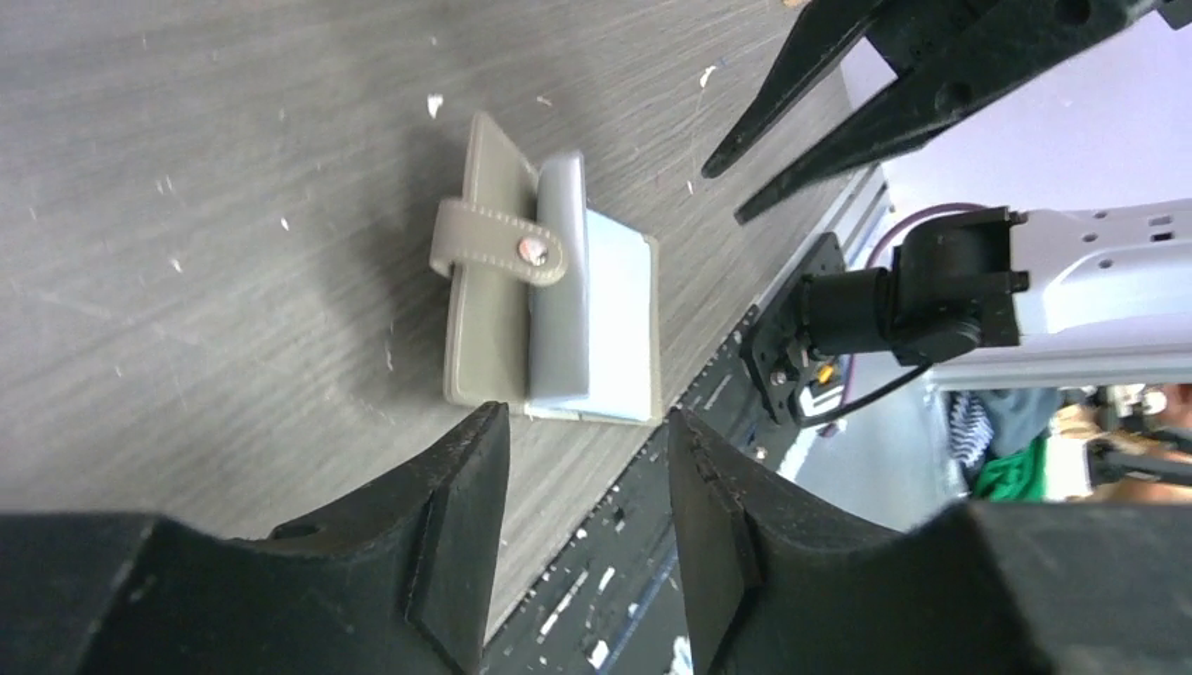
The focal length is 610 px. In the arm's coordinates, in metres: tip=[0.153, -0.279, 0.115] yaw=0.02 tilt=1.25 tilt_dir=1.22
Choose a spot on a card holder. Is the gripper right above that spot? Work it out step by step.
Card holder: pixel (498, 253)
Where the gripper would land: (382, 431)
Offset right in the picture ≈ 0.002 m
Offset up in the picture ≈ 0.052 m
Picture right, in the arm's axes = (cos(yaw), sin(yaw)) = (cos(0.02), sin(0.02)) = (1.000, 0.020)
Picture up, in the arm's axes = (-sin(yaw), cos(yaw)) = (-0.020, 1.000)
Move = offset right × picture right + offset up × picture up = 0.002 × (1.000, 0.020) + 0.052 × (-0.020, 1.000) = (0.001, 0.052) m
Target = tip + move = (0.153, -0.279) + (0.001, 0.052) = (0.154, -0.227) m
Distance to move = √(0.001² + 0.052²) = 0.052 m
Lined up (within 0.02 m)? 0.052 ≥ 0.02, so no
